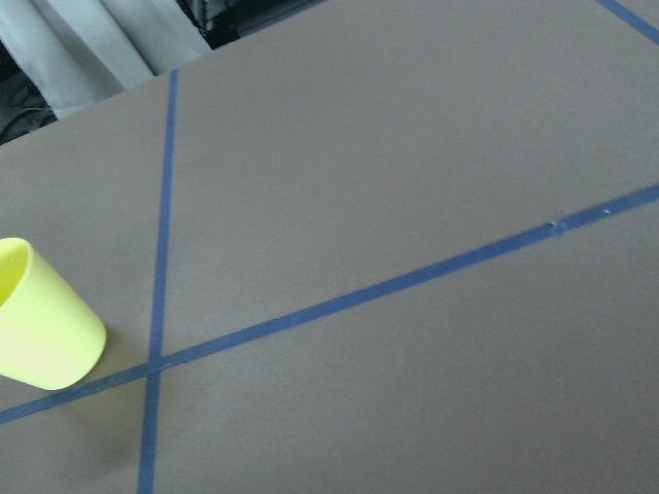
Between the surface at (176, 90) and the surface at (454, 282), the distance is 0.413 m.
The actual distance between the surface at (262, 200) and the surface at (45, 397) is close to 0.207 m.
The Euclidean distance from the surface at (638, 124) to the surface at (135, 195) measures 0.402 m.
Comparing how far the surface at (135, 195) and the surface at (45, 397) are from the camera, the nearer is the surface at (45, 397).
